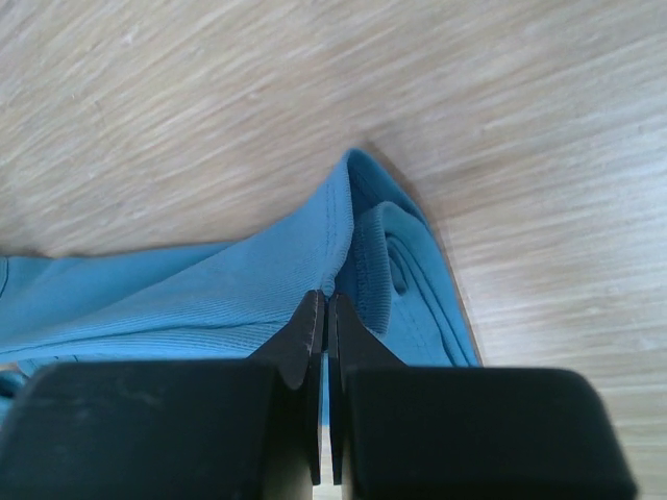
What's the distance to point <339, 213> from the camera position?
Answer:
195 mm.
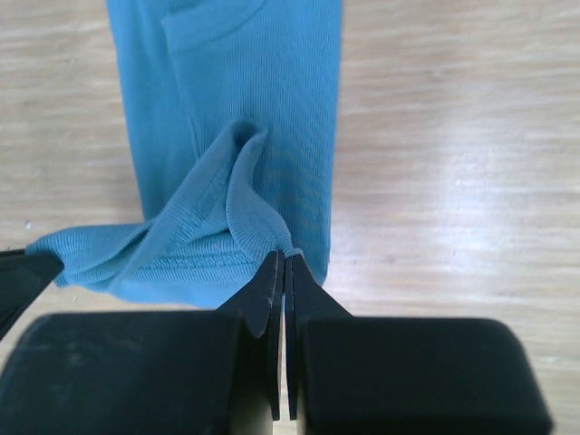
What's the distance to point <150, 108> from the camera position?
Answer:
255 mm.
